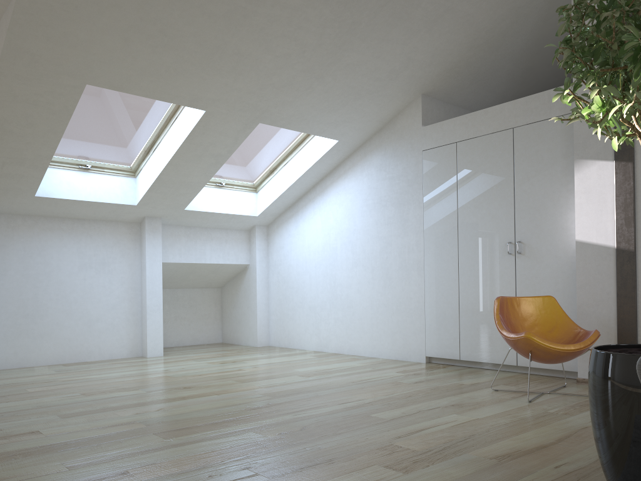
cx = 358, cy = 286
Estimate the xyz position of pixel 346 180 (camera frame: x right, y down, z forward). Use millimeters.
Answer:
(-152, -1287, 6752)

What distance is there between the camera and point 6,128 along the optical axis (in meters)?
4.72

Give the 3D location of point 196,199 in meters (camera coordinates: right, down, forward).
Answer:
(-2.04, -1.09, 6.98)

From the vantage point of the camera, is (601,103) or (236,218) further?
(236,218)

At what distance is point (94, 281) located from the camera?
257 inches

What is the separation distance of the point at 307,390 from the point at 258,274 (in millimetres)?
3739

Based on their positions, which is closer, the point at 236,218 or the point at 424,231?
the point at 424,231

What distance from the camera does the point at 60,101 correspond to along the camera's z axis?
15.1ft

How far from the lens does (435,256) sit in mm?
5761

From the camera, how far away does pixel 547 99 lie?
4.83 meters

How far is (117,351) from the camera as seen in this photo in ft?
21.9

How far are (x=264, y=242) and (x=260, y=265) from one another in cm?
34

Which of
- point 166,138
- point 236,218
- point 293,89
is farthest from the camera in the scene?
point 236,218

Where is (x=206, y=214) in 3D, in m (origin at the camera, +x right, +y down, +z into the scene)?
(-1.96, -0.93, 7.14)

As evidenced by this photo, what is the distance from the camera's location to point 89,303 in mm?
6474

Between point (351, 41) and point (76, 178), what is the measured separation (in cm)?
337

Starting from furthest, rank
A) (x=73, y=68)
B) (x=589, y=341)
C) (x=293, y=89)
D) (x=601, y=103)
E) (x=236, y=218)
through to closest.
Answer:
(x=236, y=218)
(x=293, y=89)
(x=73, y=68)
(x=589, y=341)
(x=601, y=103)

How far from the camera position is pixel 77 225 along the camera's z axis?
640cm

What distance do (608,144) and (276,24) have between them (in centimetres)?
278

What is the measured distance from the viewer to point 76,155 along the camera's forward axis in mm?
5935

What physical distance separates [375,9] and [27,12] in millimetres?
2542

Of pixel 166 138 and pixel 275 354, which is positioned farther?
pixel 275 354

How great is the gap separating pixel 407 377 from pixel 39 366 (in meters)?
4.12
